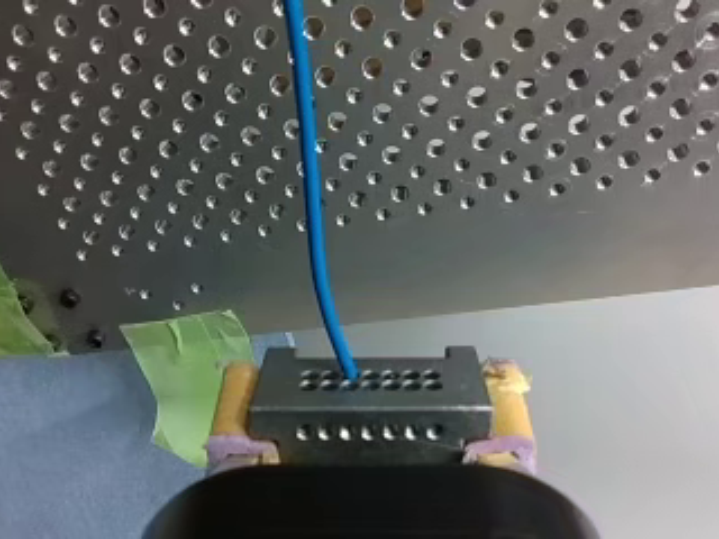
The distance from the camera to pixel 138,477 comes out to 0.482 metres.
The worktop at pixel 562,135 and pixel 661,245 sit about 0.078 metres from each other.
The depth gap between pixel 257,174 and the farther pixel 140,457 is 0.157 metres.
Of the two, pixel 23,315 and the worktop at pixel 562,135, the farther is pixel 23,315.
